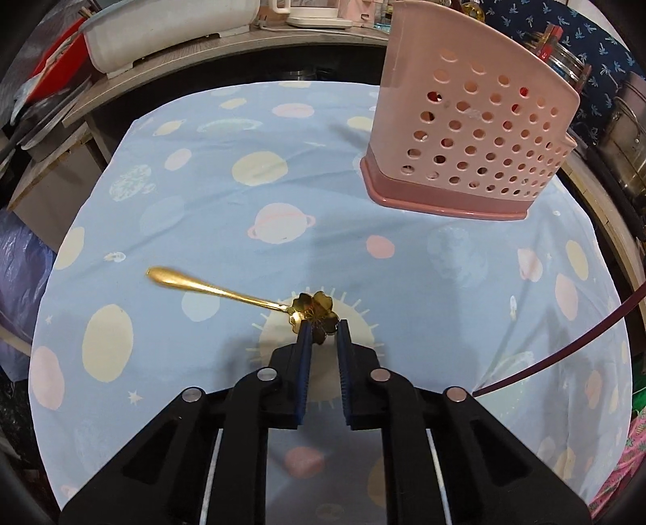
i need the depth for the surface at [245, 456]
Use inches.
1.7in.
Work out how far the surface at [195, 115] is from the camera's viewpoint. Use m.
0.245m.
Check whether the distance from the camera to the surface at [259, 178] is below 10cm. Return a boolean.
False
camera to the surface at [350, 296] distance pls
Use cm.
14.3cm.
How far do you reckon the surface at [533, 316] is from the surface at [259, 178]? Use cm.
25.0cm.
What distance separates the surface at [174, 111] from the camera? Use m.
0.258m.
